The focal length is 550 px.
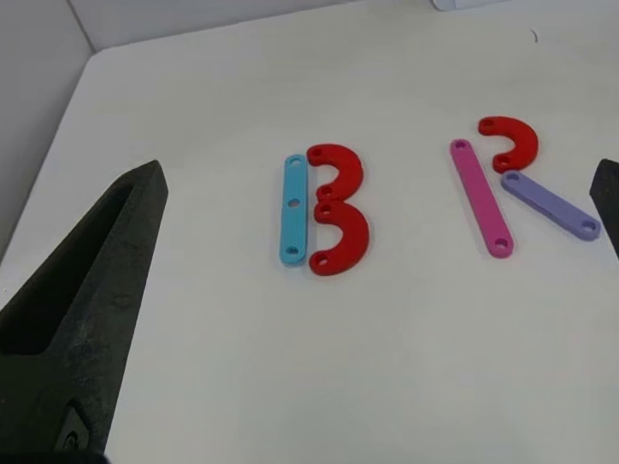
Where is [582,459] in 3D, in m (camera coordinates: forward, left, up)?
(0.298, -0.149, -0.124)

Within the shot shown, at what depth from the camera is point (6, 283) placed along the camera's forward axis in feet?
1.564

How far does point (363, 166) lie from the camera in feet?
1.560

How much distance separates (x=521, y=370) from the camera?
33.6 cm

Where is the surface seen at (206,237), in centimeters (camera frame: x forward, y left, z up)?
(46.1, 8.3, -0.4)

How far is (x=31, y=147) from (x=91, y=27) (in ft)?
0.647

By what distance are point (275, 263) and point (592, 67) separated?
13.86 inches

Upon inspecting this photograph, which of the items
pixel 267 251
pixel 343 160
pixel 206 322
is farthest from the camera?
pixel 343 160

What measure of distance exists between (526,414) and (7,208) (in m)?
0.521

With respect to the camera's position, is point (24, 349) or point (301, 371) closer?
point (24, 349)

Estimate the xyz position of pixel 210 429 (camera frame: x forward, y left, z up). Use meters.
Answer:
(0.355, 0.060, -0.122)

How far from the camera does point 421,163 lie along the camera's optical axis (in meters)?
0.463

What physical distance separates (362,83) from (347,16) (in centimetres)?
14.5

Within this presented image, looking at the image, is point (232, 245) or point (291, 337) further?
point (232, 245)

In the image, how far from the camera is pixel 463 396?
333 mm

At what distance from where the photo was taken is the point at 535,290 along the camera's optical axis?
36.8 cm

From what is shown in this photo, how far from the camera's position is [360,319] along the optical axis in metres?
0.383

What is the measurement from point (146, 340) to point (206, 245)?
0.289ft

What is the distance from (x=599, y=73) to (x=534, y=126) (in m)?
0.098

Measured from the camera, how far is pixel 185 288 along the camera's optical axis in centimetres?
43.1

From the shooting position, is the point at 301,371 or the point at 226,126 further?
the point at 226,126

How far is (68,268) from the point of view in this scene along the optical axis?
0.093m

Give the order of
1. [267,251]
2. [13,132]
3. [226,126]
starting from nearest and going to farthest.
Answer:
[267,251]
[226,126]
[13,132]
